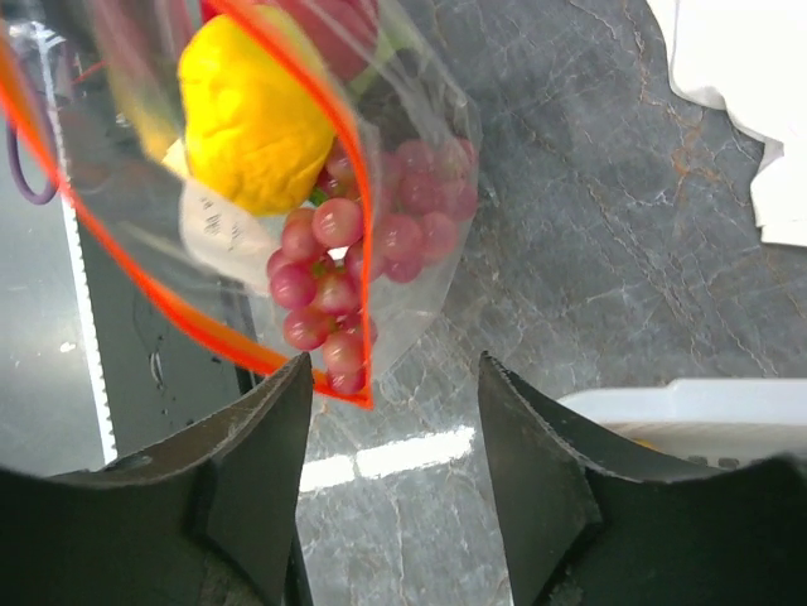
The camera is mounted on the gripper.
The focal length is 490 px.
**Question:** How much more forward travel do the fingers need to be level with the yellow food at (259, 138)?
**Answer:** About 55 millimetres

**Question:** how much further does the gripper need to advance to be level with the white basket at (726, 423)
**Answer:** About 6 millimetres

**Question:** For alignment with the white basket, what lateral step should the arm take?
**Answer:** Right: 128 millimetres

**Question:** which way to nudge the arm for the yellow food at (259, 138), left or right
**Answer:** Left

